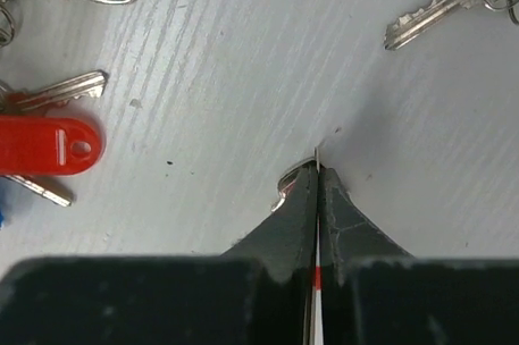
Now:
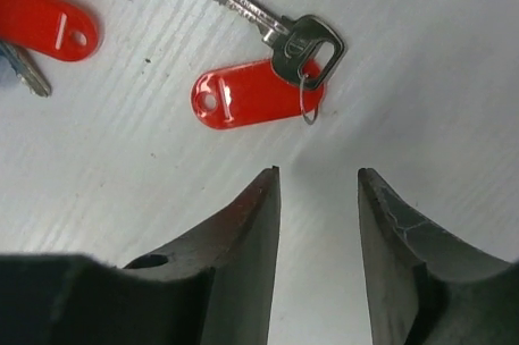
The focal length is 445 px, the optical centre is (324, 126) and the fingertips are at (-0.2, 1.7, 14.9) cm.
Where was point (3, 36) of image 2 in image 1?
[4, 172]
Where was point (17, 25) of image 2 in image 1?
[15, 156]
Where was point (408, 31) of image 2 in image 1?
[428, 83]
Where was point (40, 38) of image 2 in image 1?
[41, 160]
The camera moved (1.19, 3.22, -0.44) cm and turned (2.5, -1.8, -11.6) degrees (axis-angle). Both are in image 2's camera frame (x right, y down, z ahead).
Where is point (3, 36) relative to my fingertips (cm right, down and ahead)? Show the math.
Match in image 1: (4, 172)
Lens distortion: small
Without the rotation = (4, 172) rotated by (-2.5, 1.8, 11.6) degrees = (19, 128)
Disparity in y = 128 - 36 = 92 px
Pixels from centre = 128 - 126 = 2 px
Depth = (focal length * move down - pixels from centre * move ahead) / disparity = (445 * 3.22 - 2 * (-0.44)) / 92 = (1432.9 - (-0.88)) / 92 = 1433.78 / 92 = 15.6 cm
Right of the camera = (x - centre x) * depth / focal length = (3 - 324) * 15.6 / 445 = -11.3 cm
Down from the camera = (y - centre y) * depth / focal length = (36 - 126) * 15.6 / 445 = -3.2 cm
Offset = (right, down, depth) - fingertips = (-11.3, -3.2, 15.6) - (-0.2, 1.7, 14.9) = (-11.1, -4.9, 0.7) cm
Between the fingers? no
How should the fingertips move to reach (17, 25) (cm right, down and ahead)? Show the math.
Match in image 1: (15, 156)
Lens distortion: small
Without the rotation = (15, 156) rotated by (-2.5, 1.8, 11.6) degrees = (33, 114)
Disparity in y = 114 - 25 = 89 px
Pixels from centre = 114 - 126 = -12 px
Depth = (focal length * move down - pixels from centre * move ahead) / disparity = (445 * 3.22 - (-12) * (-0.44)) / 89 = (1432.9 - 5.28) / 89 = 1427.62 / 89 = 16.0 cm
Right of the camera ≈ -11.2 cm
Down from the camera ≈ -3.7 cm
Offset = (right, down, depth) - fingertips = (-11.2, -3.7, 16.0) - (-0.2, 1.7, 14.9) = (-11.0, -5.4, 1.1) cm
Between the fingers? no
